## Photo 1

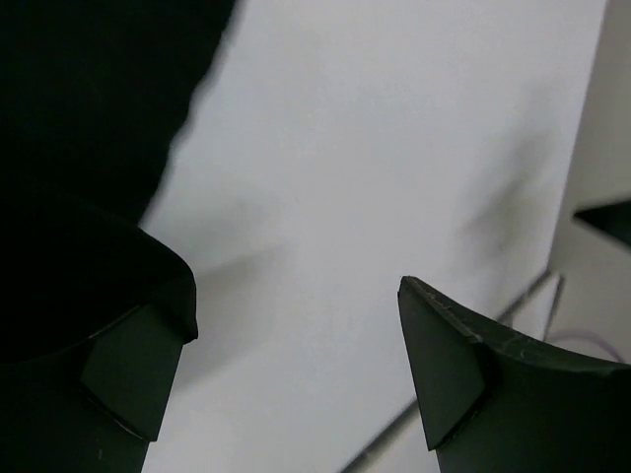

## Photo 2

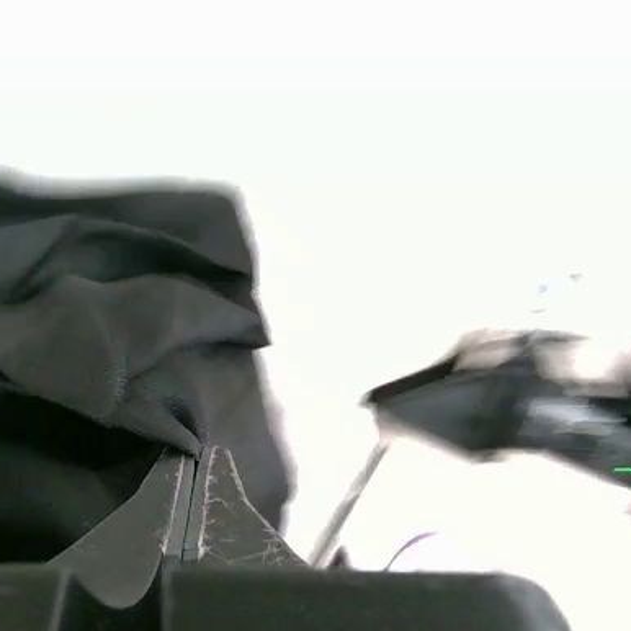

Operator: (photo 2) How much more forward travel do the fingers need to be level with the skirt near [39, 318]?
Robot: 102 millimetres more.
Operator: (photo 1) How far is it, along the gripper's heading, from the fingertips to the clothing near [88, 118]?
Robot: Looks like 42 millimetres.
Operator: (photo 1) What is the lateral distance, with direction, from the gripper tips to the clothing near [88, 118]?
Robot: For the clothing near [88, 118]: 76 millimetres left.
